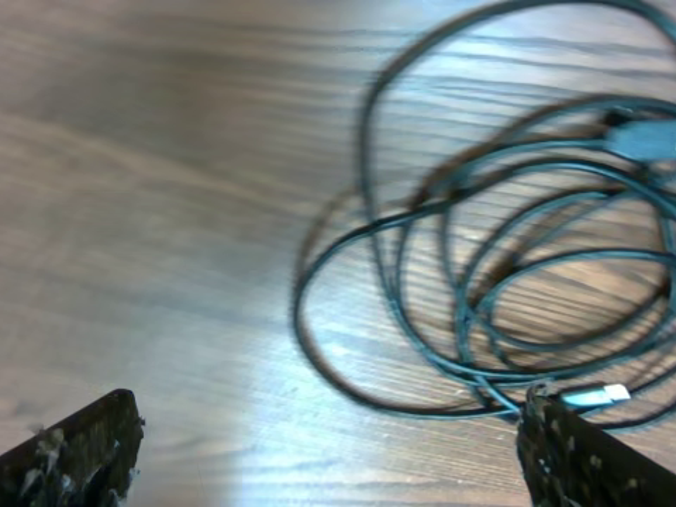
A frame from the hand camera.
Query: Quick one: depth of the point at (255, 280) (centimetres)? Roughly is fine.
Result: Roughly 23 centimetres from the viewpoint.
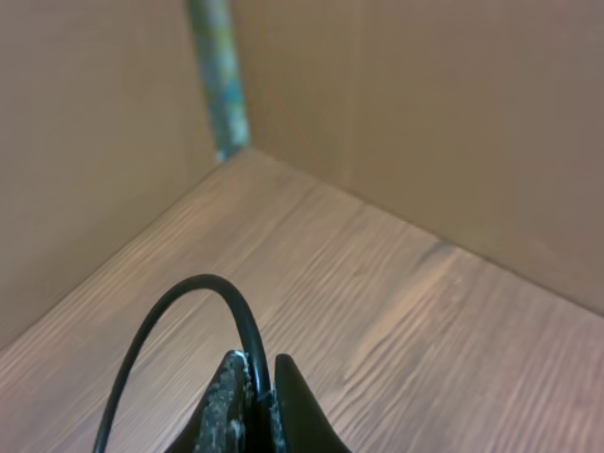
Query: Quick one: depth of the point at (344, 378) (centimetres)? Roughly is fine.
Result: Roughly 49 centimetres from the viewpoint.
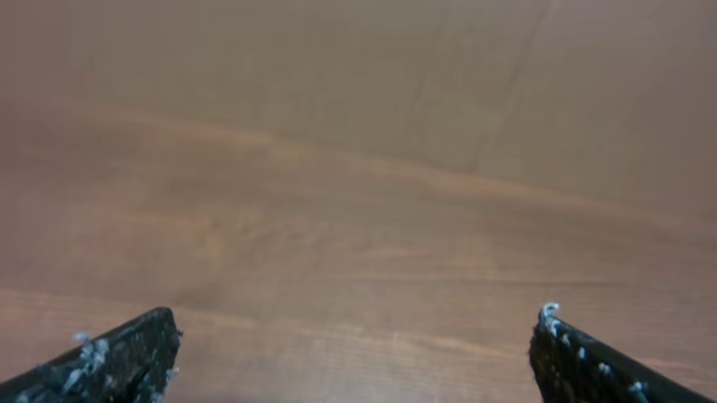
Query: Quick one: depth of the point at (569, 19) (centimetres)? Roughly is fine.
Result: Roughly 54 centimetres from the viewpoint.
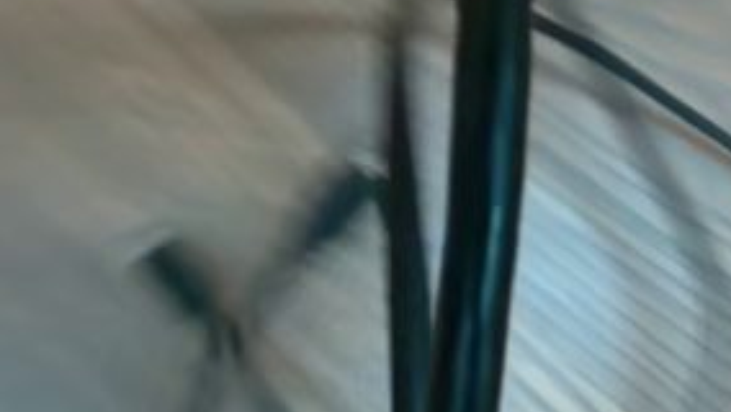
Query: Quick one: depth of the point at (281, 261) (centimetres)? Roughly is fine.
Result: Roughly 26 centimetres from the viewpoint.
